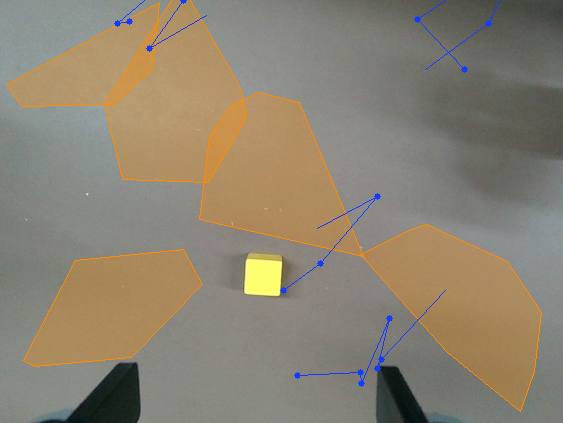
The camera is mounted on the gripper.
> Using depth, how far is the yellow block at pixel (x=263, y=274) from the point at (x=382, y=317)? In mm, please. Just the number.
196
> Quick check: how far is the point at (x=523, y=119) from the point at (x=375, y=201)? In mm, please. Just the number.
239
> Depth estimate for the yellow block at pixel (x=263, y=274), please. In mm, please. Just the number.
559
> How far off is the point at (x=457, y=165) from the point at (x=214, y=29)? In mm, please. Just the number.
397
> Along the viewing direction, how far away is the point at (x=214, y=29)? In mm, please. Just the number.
582
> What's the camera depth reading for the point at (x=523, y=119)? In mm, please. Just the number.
574
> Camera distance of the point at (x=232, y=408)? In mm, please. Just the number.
625
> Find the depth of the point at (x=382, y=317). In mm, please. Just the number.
604
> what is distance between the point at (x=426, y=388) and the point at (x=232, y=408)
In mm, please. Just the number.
304
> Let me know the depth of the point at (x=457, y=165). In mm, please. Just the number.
582
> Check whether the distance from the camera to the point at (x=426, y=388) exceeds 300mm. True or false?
true
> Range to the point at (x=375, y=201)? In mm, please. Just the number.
591
